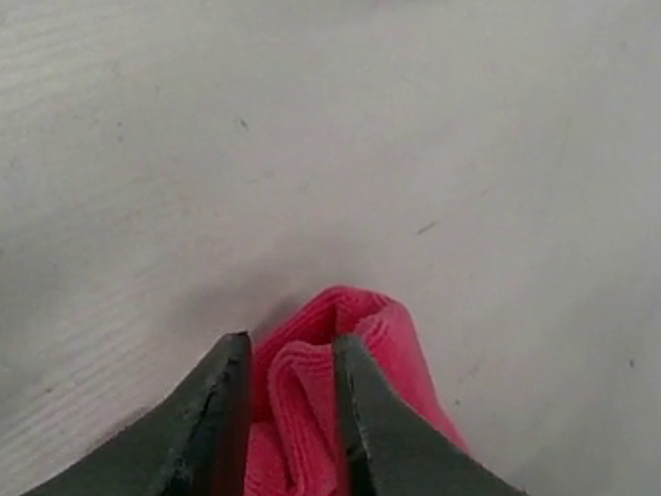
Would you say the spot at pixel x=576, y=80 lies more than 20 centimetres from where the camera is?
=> Yes.
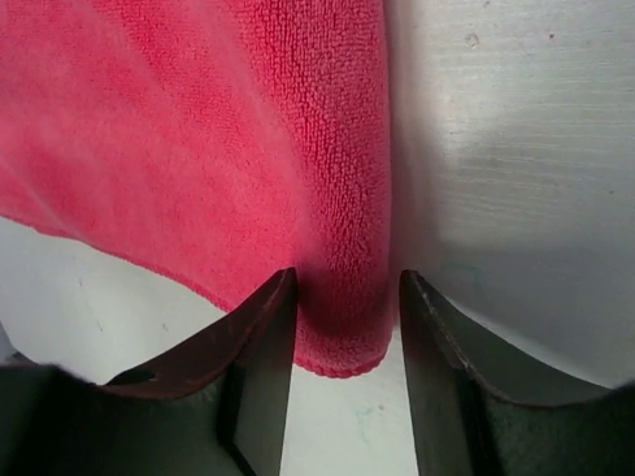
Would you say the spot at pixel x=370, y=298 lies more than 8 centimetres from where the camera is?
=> Yes.
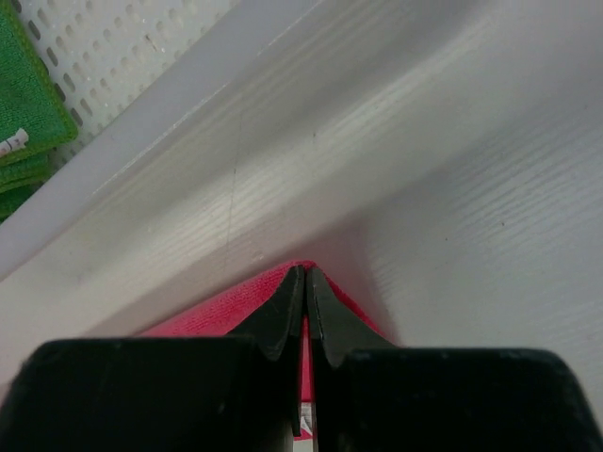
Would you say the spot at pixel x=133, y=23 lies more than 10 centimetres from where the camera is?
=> Yes.
